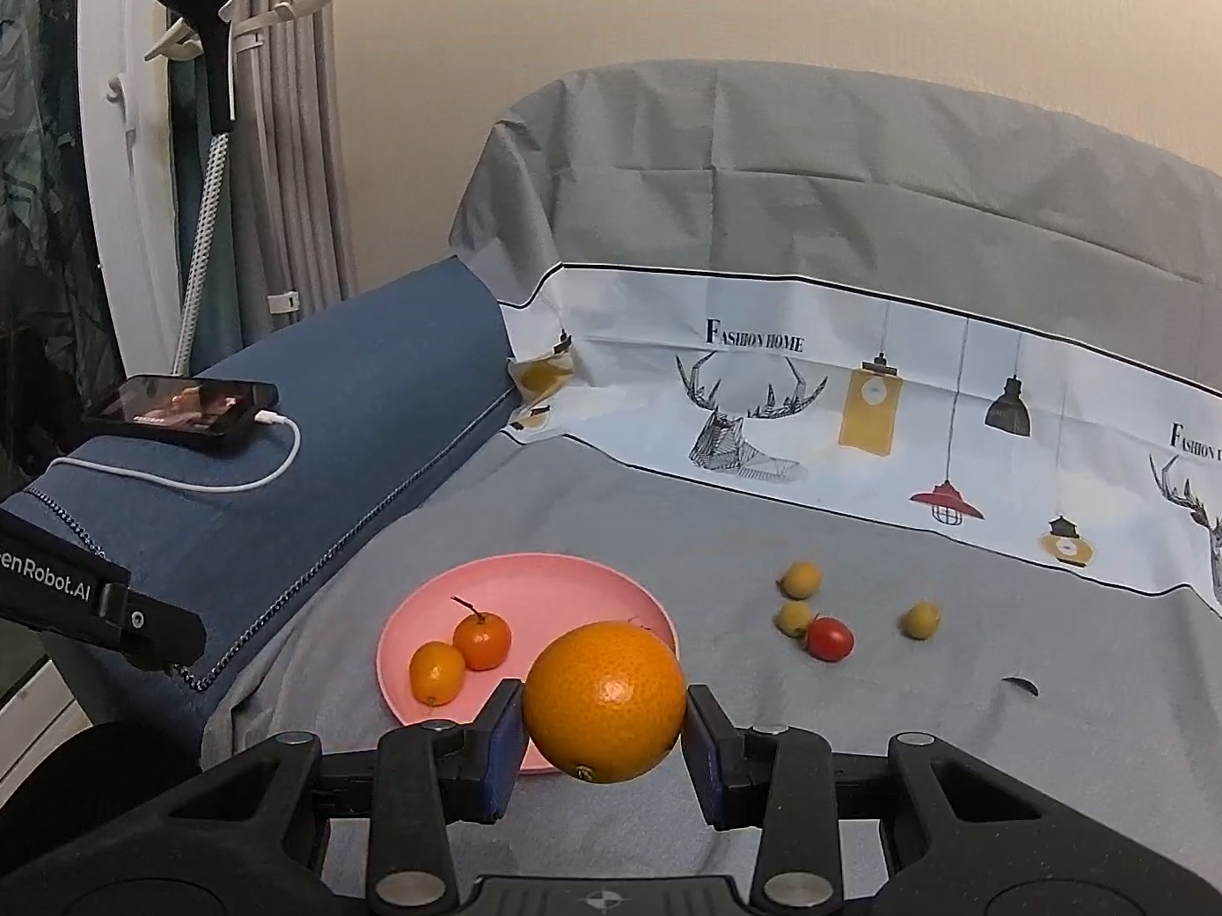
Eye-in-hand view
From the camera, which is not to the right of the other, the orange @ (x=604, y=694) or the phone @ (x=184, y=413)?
the phone

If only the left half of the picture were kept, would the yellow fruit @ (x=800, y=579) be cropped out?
yes

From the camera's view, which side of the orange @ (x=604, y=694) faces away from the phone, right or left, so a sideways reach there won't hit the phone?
right

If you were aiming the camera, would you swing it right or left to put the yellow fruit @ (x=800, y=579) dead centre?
right

